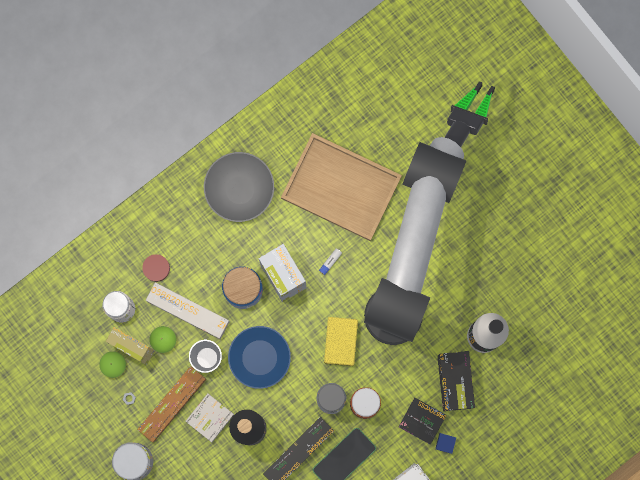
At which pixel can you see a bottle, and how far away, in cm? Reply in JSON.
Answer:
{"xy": [247, 427], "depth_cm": 385.3}

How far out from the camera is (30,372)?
4.167 m

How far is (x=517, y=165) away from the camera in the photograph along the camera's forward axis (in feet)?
13.860

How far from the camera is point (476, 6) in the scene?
4.269m

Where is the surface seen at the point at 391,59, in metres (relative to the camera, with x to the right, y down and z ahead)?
(0.166, -0.419, 4.254)

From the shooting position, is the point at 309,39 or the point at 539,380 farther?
the point at 309,39

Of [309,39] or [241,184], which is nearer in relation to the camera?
[241,184]

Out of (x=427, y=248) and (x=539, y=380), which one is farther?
(x=539, y=380)

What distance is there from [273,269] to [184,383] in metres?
0.343

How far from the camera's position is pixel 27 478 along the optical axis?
413.8 centimetres

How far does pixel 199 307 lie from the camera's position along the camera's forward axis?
414.5cm

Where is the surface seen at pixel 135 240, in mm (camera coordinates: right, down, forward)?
(-423, 1, 4203)

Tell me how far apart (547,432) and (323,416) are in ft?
1.668

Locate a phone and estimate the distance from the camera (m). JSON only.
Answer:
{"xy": [345, 457], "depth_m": 4.136}

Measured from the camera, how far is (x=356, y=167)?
4.221 meters

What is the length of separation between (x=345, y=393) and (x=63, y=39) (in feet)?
4.895

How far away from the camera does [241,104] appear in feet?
16.270

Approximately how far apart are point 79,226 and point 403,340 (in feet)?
3.840

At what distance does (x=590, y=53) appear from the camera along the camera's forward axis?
4066 millimetres
